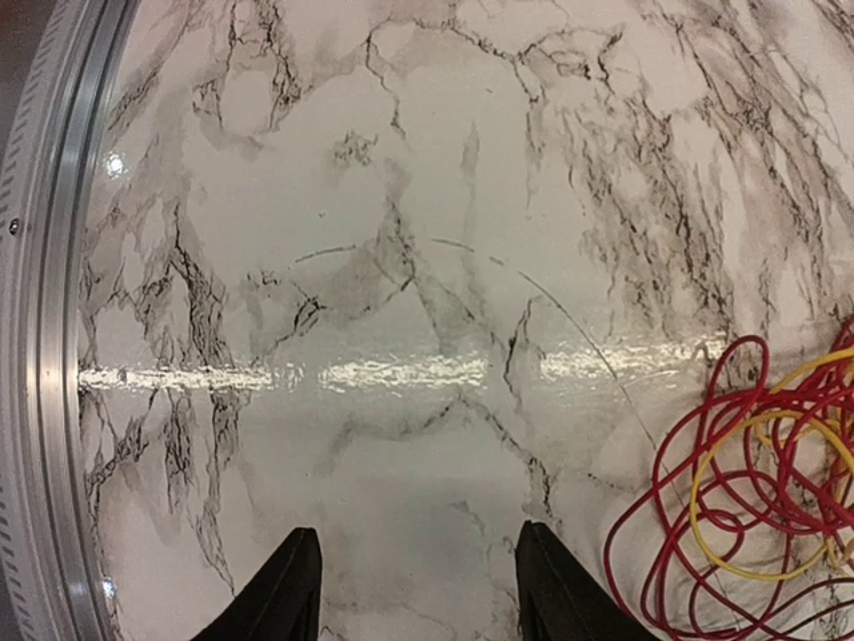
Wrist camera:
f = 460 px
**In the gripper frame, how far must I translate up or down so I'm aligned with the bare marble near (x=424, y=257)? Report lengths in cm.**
4.1 cm up.

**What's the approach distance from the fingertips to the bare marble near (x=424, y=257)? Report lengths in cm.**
Approx. 7.9 cm.

